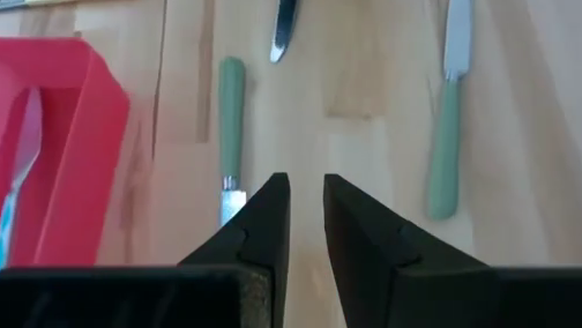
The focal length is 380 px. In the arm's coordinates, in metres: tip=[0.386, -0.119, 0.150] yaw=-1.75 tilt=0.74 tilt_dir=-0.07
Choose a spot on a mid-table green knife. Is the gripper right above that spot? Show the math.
Mid-table green knife: at (231, 109)
Spot straight below the gripper: (312, 236)
Error right in the picture ≈ -0.058 m
Error up in the picture ≈ 0.094 m
Picture right, in the arm's axes = (cos(yaw), sin(yaw)) = (cos(-1.75), sin(-1.75)) = (-0.178, -0.984)
Picture up, in the arm's axes = (-sin(yaw), cos(yaw)) = (0.984, -0.178)
Move = error right · picture right + error up · picture up = -0.058 · (-0.178, -0.984) + 0.094 · (0.984, -0.178) = (0.103, 0.040) m
Target = tip + move = (0.386, -0.119) + (0.103, 0.040) = (0.489, -0.079) m
Length of the move = √(0.103² + 0.040²) = 0.110 m
Lined up (within 0.02 m)? 0.110 ≥ 0.02, so no
